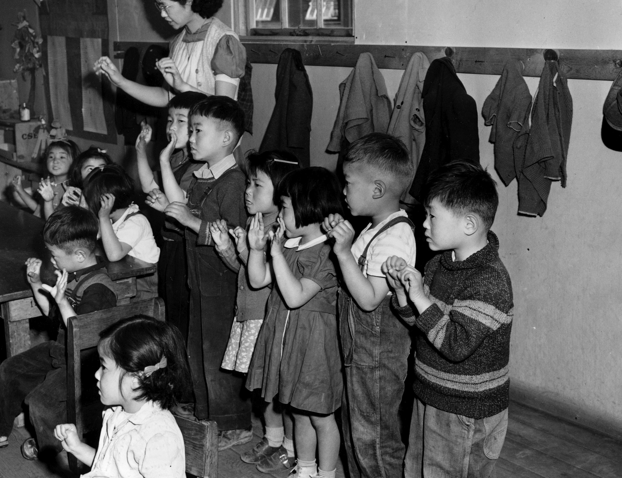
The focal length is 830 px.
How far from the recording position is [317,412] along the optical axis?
2601 millimetres

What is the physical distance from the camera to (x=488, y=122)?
3393mm

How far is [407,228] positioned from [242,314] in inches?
29.4

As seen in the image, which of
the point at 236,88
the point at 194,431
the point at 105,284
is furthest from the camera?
the point at 236,88

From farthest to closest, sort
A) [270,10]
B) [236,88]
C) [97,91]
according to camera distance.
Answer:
[97,91], [270,10], [236,88]

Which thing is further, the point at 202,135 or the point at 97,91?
the point at 97,91

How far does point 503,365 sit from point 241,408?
1303 mm

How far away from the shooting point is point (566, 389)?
3.42 metres

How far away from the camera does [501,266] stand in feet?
6.98

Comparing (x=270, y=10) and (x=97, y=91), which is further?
(x=97, y=91)

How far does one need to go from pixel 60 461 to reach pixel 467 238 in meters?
1.71

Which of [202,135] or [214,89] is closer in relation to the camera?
[202,135]

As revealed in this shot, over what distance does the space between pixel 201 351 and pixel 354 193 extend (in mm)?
1109

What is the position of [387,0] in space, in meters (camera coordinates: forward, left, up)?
(3.75, -0.35, 1.08)

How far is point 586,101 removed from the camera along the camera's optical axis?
3.15 meters

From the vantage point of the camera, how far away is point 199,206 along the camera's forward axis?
303 cm

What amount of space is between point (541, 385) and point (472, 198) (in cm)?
168

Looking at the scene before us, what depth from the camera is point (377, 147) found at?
2.44 meters

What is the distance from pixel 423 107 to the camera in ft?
11.4

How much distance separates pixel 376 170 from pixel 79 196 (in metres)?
1.77

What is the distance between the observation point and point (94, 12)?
5.95m

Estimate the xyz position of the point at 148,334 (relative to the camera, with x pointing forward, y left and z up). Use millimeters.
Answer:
(1997, 393, -232)

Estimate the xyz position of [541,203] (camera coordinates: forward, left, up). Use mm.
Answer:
(3319, -921, 144)
